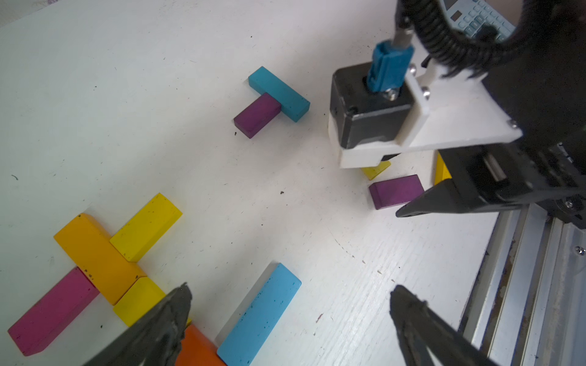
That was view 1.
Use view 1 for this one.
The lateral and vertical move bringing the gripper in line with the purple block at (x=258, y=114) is 4 cm left and 4 cm up.
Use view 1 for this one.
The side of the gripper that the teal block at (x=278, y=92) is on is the left.
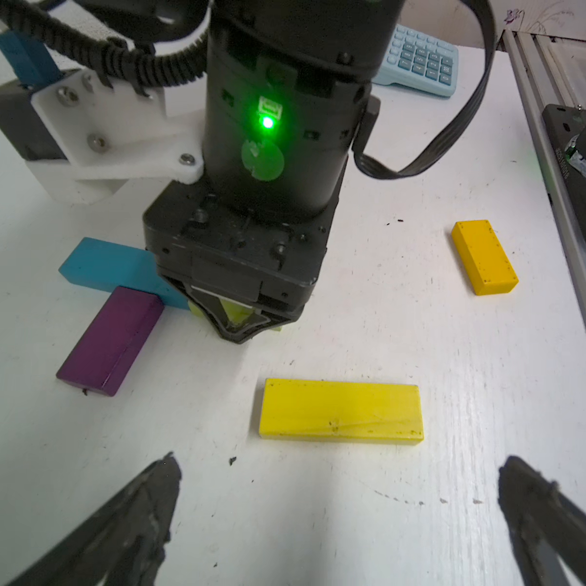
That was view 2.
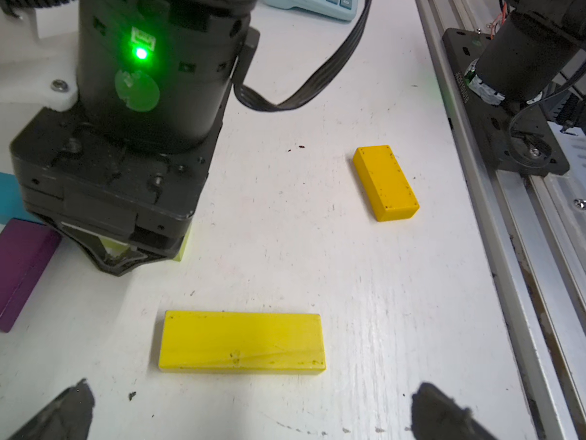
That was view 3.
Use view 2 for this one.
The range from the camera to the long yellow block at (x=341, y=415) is 18 cm.
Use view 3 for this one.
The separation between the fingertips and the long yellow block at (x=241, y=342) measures 9 cm.
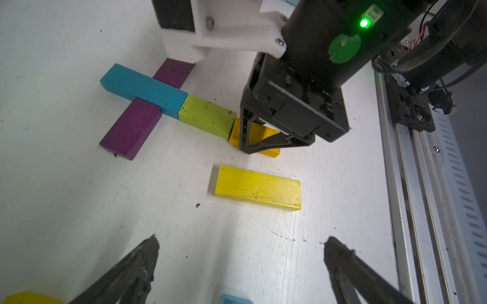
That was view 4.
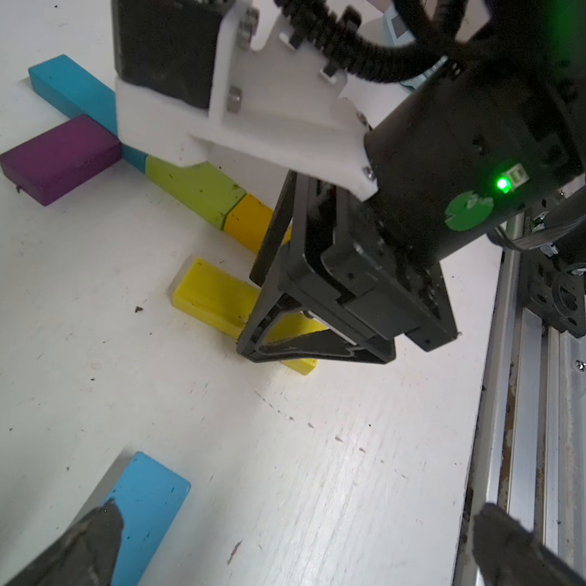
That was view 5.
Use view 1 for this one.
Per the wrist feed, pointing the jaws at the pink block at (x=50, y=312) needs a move down.
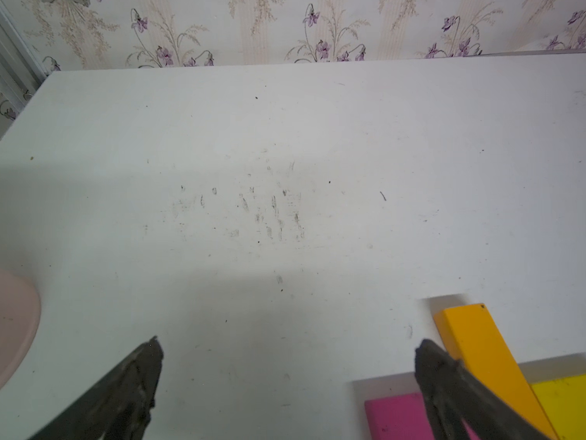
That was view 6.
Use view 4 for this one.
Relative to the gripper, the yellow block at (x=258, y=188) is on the right.
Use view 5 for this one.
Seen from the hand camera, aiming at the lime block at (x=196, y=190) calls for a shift up.
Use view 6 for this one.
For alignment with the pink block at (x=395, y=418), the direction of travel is right.
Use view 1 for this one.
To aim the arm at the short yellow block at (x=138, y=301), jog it 13 cm left and 9 cm down.
